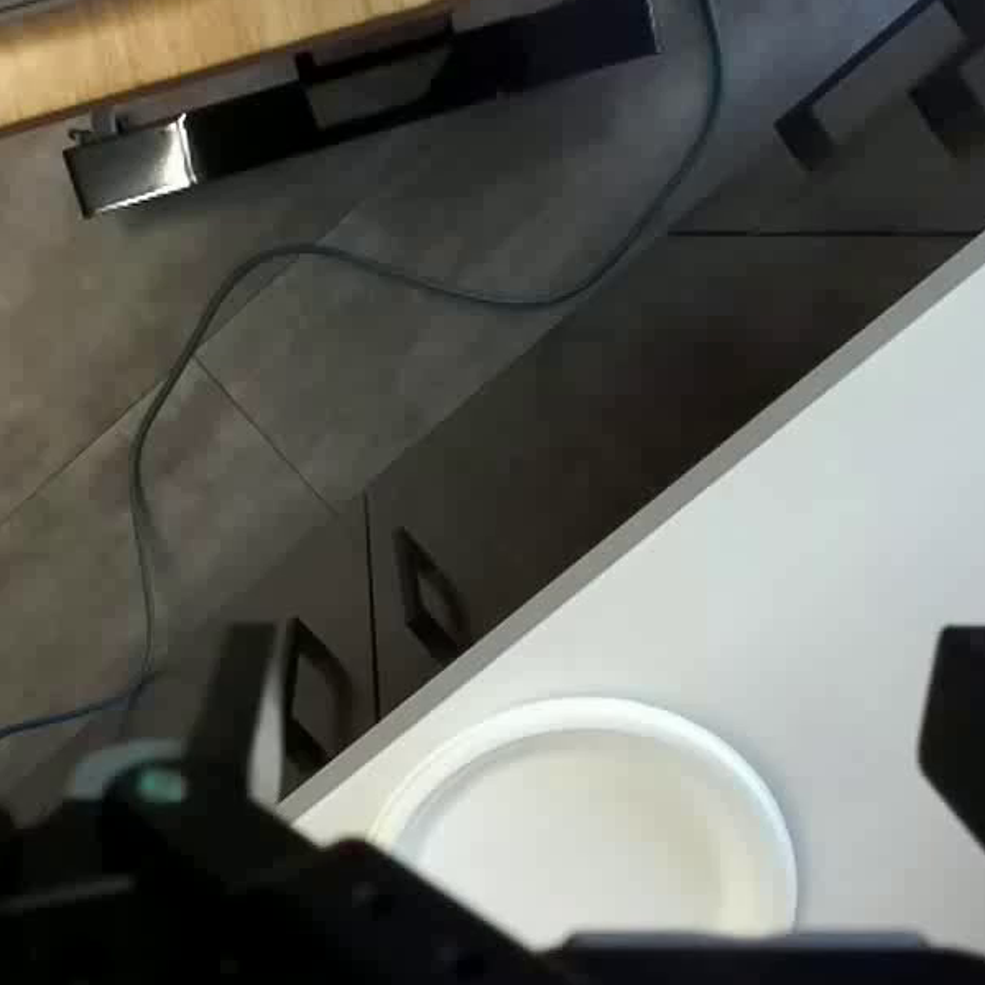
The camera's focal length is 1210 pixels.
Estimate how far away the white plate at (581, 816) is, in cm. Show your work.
Physical size ≈ 20.3 cm
Edge pixels: (370, 832), (777, 810)
Apparent size = √((777 - 370)² + (832 - 810)²) = 408 px
Depth = focal length × physical size / apparent size = 1210 × 20.3 / 408 = 60.2 cm
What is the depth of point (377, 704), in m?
0.732
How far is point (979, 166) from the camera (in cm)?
71.5
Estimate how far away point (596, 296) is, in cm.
136.6
